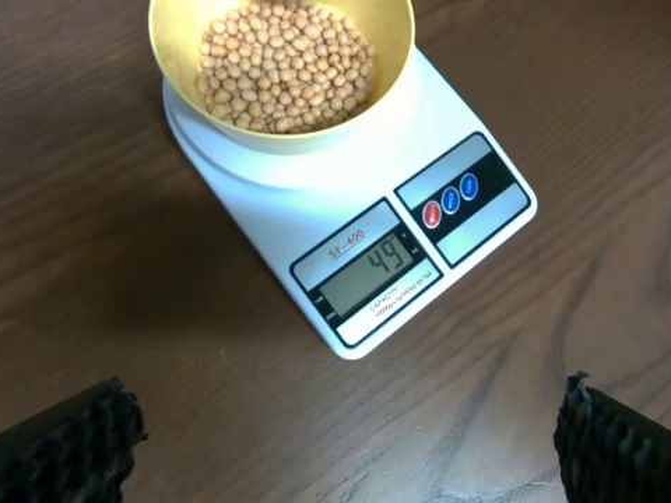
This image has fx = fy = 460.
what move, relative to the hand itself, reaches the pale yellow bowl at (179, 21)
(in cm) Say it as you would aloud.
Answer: Left eight centimetres, then up eight centimetres, then forward seventeen centimetres
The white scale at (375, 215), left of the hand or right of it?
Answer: Right
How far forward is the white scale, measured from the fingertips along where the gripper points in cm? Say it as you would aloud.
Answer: Sixteen centimetres
